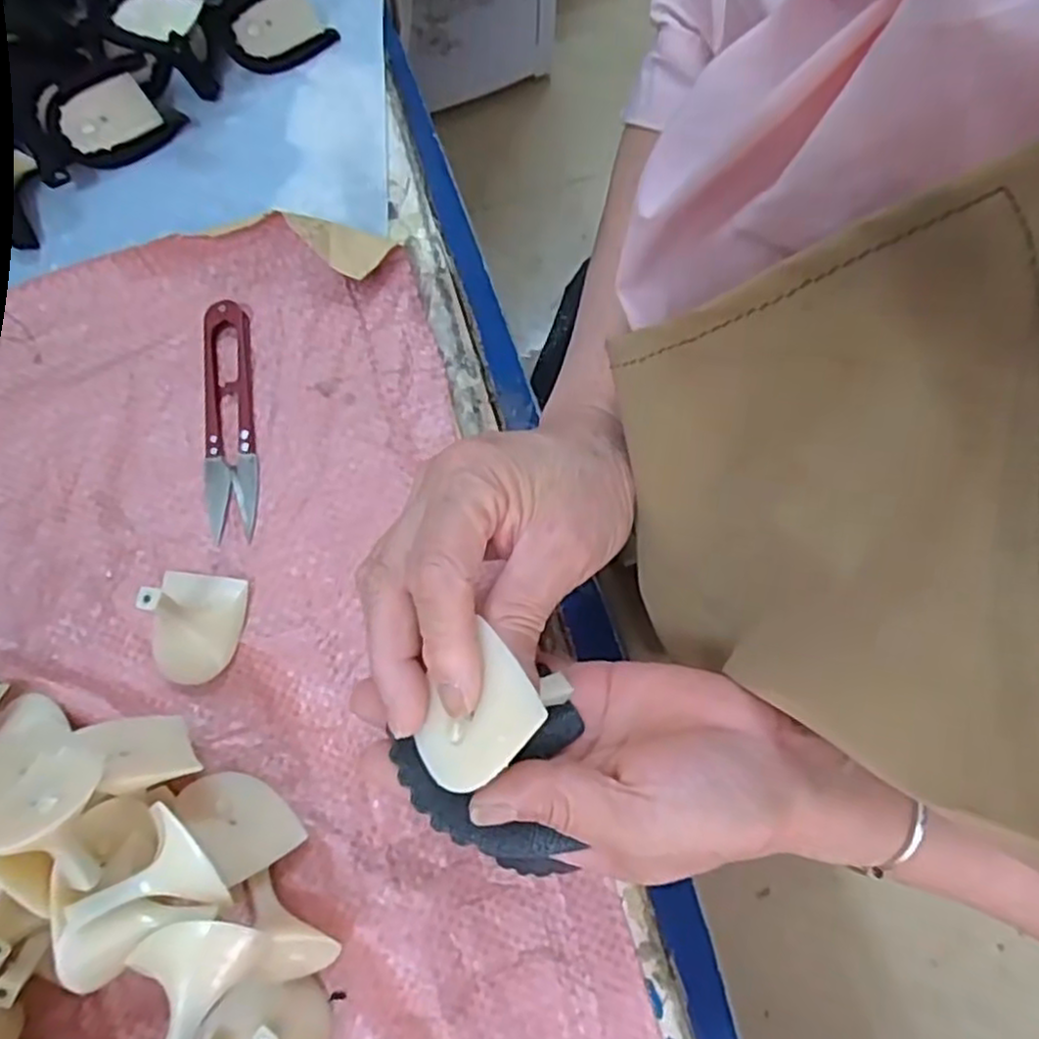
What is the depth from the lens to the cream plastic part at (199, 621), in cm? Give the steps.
Opposite edges: (192, 572), (192, 686)
True span across the view ≈ 4.9 cm
Span in the image = 686 - 572 = 114 px
Focal length ≈ 740 px
Distance = focal length · true span / span in the image = 740 · 4.9 / 114 = 31.8 cm
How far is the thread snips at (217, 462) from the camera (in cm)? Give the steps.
Opposite edges: (223, 301), (221, 539)
True span across the view ≈ 11.6 cm
Span in the image = √((223 - 221)² + (539 - 301)²) = 238 px
Distance = focal length · true span / span in the image = 740 · 11.6 / 238 = 36.1 cm
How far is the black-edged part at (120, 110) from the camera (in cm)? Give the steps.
Opposite edges: (45, 131), (143, 58)
True span across the view ≈ 6.2 cm
Span in the image = √((143 - 45)² + (131 - 58)²) = 122 px
Distance = focal length · true span / span in the image = 740 · 6.2 / 122 = 37.6 cm
